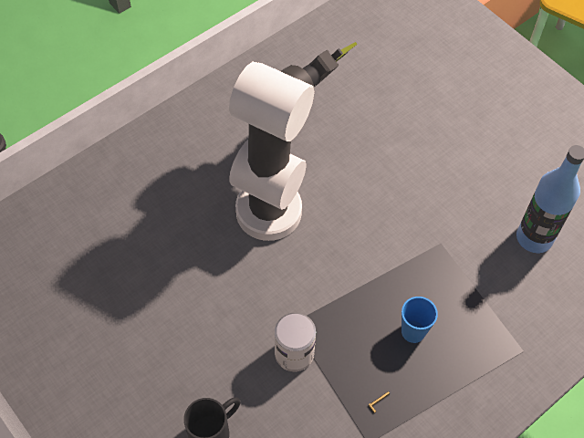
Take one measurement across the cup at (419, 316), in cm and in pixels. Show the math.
Real size ≈ 8.2 cm
Edges: (419, 297), (419, 340)
Apparent size = 340 - 297 = 43 px
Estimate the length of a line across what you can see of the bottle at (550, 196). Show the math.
Real size ≈ 7.4 cm
Edges: (535, 189), (572, 207)
Apparent size = sqrt((572 - 535)^2 + (207 - 189)^2) = 41 px
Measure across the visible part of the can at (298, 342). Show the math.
Real size ≈ 6.9 cm
Edges: (275, 342), (314, 342)
Apparent size = 314 - 275 = 39 px
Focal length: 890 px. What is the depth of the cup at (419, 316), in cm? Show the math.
Distance from the camera = focal length * real size / apparent size = 890 * 8.2 / 43 = 169.7 cm
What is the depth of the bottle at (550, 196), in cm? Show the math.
Distance from the camera = focal length * real size / apparent size = 890 * 7.4 / 41 = 160.6 cm
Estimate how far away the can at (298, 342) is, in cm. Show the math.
Distance from the camera = focal length * real size / apparent size = 890 * 6.9 / 39 = 157.5 cm
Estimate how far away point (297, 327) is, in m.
1.59
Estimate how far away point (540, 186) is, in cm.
165.3
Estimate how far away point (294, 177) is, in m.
1.68
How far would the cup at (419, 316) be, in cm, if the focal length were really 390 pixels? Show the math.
Distance from the camera = focal length * real size / apparent size = 390 * 8.2 / 43 = 74.4 cm
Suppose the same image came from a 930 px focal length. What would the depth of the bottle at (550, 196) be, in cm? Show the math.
Distance from the camera = focal length * real size / apparent size = 930 * 7.4 / 41 = 167.9 cm
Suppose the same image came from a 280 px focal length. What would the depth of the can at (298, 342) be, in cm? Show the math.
Distance from the camera = focal length * real size / apparent size = 280 * 6.9 / 39 = 49.5 cm
